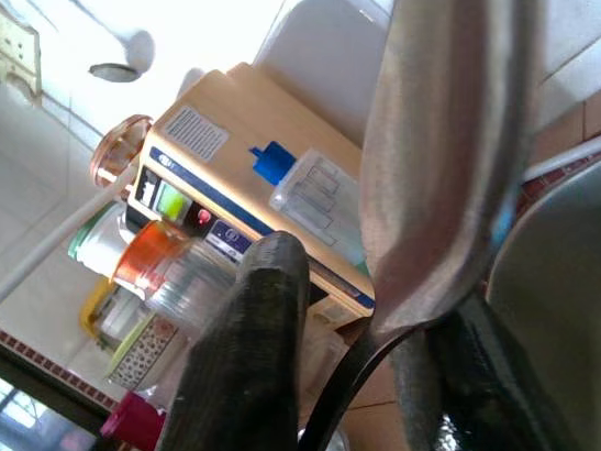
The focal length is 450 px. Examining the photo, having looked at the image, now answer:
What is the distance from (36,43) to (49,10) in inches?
2.96

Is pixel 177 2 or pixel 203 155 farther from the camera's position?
pixel 177 2

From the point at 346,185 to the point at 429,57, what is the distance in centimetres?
27.5

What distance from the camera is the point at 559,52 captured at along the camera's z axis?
36.4cm

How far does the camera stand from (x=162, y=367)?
1.566ft

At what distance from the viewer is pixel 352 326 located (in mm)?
479

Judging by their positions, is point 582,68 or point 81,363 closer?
point 582,68

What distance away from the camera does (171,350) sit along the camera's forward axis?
48.3cm

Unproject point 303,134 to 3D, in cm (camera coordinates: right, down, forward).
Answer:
(0.4, -9.3, 45.3)

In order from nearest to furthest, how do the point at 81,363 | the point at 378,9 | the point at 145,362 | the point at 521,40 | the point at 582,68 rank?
the point at 521,40
the point at 582,68
the point at 378,9
the point at 145,362
the point at 81,363

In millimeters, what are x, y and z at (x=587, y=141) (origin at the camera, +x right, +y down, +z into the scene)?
(226, -66, 342)

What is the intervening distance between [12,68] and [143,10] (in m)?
0.348

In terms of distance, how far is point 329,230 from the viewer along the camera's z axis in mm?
355

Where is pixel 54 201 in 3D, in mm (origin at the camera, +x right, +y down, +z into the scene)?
(-542, -52, 972)

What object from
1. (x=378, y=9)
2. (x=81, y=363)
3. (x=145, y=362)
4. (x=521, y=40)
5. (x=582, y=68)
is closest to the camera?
(x=521, y=40)

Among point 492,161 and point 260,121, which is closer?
point 492,161

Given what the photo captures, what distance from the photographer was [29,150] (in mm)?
924

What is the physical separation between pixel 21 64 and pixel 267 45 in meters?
0.472

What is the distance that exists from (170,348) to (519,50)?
476 millimetres

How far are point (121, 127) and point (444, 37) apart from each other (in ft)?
1.756

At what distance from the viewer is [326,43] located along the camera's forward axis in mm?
455

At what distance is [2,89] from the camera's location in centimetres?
80.5

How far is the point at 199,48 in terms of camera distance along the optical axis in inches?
21.37
